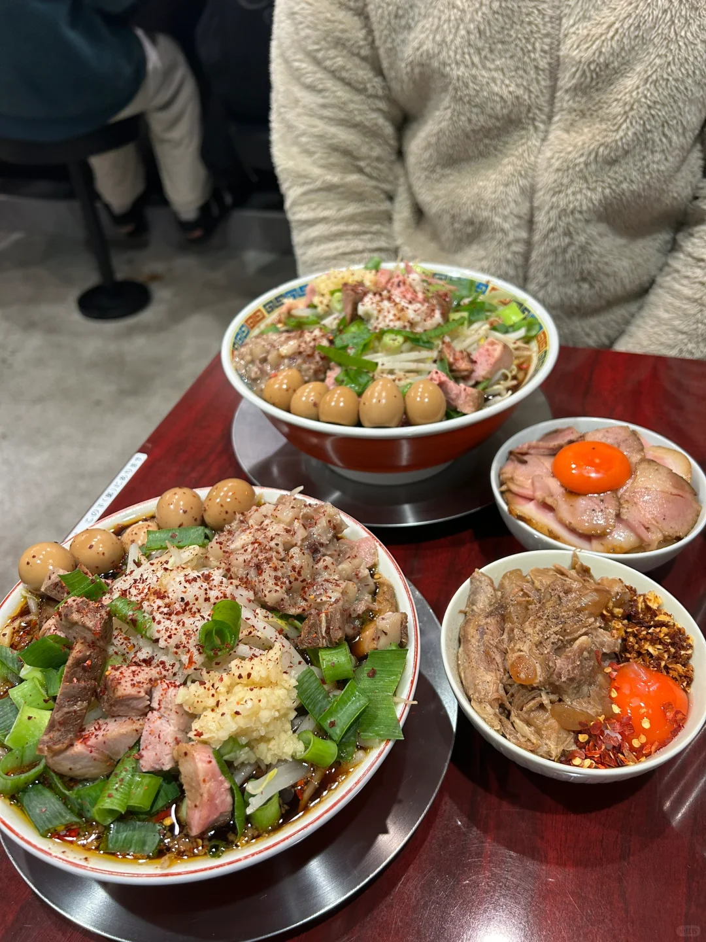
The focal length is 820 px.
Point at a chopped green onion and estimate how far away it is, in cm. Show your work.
Location: (235, 794)
Endpoints: (216, 749), (242, 832)
Size in pixels = √((242 - 216)² + (832 - 749)²) = 87 px
Real size ≈ 4.9 cm
Distance from the camera = focal length · real size / size in pixels = 820 · 4.9 / 87 = 46.2 cm
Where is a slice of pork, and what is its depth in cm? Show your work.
Location: (202, 787)
Endpoints: (192, 742), (212, 827)
Size in pixels = √((212 - 192)² + (827 - 742)²) = 87 px
Real size ≈ 4.8 cm
Distance from the camera = focal length · real size / size in pixels = 820 · 4.8 / 87 = 45.2 cm
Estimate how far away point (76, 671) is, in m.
0.49
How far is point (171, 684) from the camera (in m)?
0.50
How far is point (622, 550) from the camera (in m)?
0.60
